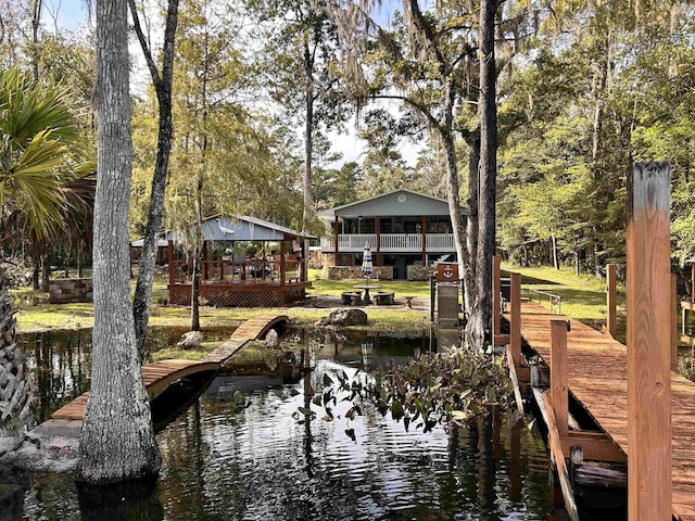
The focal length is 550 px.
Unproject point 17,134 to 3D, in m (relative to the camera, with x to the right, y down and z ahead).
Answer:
(-3.58, -1.38, 5.94)

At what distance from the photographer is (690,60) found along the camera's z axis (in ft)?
51.8

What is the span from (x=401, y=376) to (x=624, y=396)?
4.21 meters

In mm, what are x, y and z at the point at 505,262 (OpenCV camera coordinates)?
(14291, 147, 49438)

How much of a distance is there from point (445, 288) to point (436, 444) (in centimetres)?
931

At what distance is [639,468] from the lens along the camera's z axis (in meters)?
2.61

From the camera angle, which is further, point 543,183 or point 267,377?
point 543,183

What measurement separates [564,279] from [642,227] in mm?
29006

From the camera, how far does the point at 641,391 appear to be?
8.49ft

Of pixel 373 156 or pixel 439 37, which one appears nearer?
pixel 439 37

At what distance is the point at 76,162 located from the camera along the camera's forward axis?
7.15 metres

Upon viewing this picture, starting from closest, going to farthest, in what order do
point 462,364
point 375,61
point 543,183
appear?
point 462,364 < point 375,61 < point 543,183

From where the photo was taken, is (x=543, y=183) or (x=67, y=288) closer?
(x=67, y=288)

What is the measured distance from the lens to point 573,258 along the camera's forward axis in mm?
35375

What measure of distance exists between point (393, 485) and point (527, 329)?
5.25m

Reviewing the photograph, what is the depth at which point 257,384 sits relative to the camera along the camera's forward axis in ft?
31.6

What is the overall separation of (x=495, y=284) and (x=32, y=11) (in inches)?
718

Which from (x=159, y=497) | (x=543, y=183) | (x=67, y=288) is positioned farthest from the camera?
(x=543, y=183)

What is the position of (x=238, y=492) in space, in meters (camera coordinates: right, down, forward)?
(-1.08, 2.30, 5.43)

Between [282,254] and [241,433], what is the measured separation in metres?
13.0

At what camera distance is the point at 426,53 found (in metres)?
13.4

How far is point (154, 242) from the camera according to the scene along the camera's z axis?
7.95 meters

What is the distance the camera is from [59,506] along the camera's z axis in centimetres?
505
